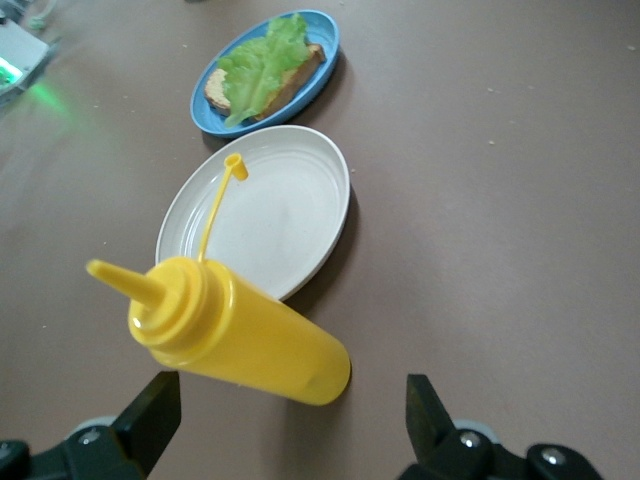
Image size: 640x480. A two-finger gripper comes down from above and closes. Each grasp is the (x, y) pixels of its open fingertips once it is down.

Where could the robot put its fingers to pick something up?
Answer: [[115, 356], [199, 240]]

